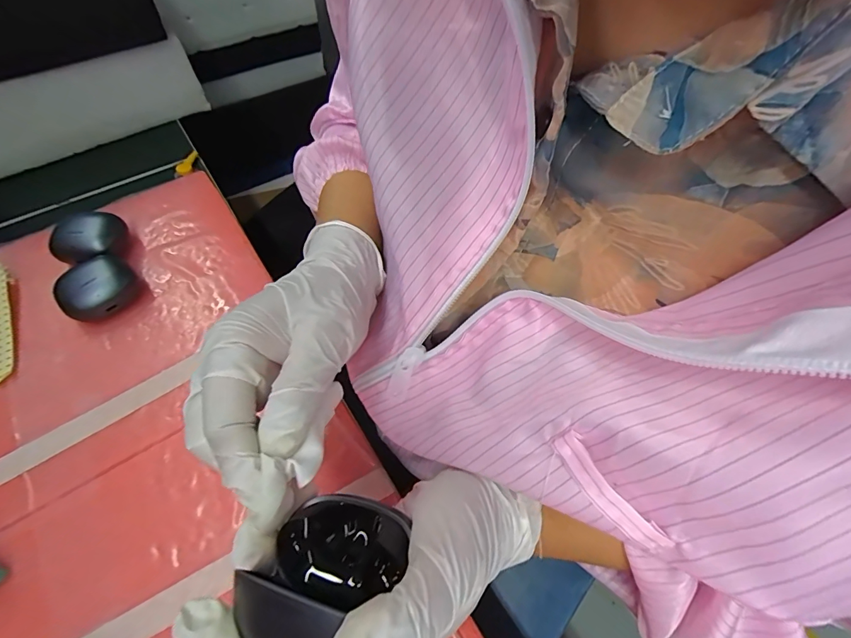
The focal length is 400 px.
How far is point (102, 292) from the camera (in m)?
0.31
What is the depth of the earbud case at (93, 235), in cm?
34.9
